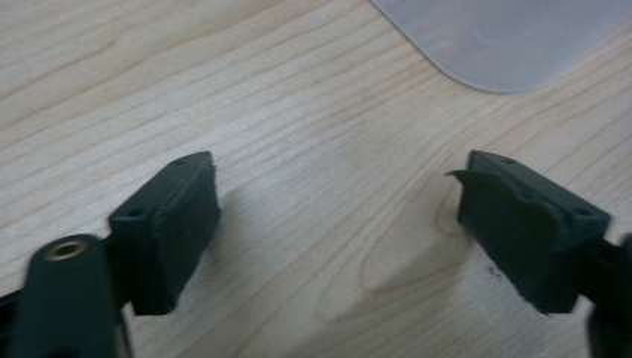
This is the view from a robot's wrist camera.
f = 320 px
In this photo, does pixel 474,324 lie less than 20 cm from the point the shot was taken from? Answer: Yes.
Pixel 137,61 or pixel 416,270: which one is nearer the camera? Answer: Pixel 416,270 sits closer.
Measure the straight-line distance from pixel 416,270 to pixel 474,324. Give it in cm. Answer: 2.2 cm
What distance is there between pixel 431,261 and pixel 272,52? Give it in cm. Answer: They're about 9.7 cm apart.
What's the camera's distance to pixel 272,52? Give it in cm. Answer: I'd say 12.9 cm.
